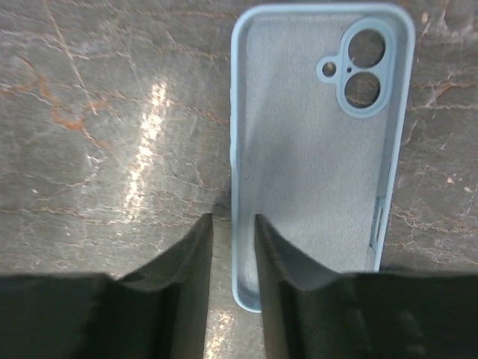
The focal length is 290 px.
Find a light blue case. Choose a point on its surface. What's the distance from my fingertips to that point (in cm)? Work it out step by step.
Where the fingertips would meet: pixel (233, 221), depth ~ 14.9 cm
Light blue case: pixel (314, 158), depth ~ 14.6 cm
Forward = object depth - fingertip depth = 14.6 - 14.9 = -0.3 cm
Right of the fingertips ~ 4.1 cm
Down from the fingertips ~ -3.1 cm
Straight-line distance = sqrt(forward**2 + right**2 + down**2) = sqrt((-0.3)**2 + 4.1**2 + (-3.1)**2) = 5.1 cm
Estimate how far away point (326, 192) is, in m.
0.151
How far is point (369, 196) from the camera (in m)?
0.150
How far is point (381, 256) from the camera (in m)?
0.159
